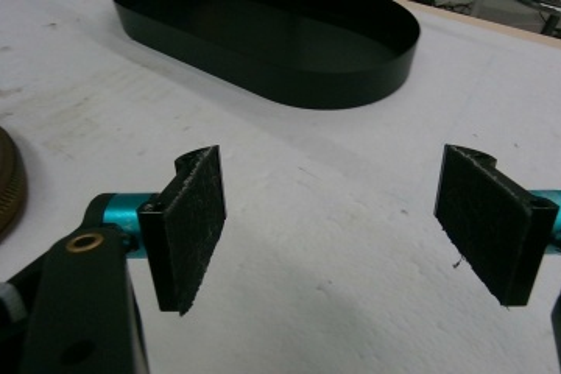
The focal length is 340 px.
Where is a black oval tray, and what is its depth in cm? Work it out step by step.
Pixel: (317, 53)
Opposite edges: (165, 54), (412, 54)
Size in the image = 412 - 165 = 247 px
Real size ≈ 19.8 cm
Depth = focal length × real size / size in the image = 340 × 19.8 / 247 = 27.3 cm
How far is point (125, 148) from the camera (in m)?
0.211
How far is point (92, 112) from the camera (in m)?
0.234
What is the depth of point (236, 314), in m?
0.145
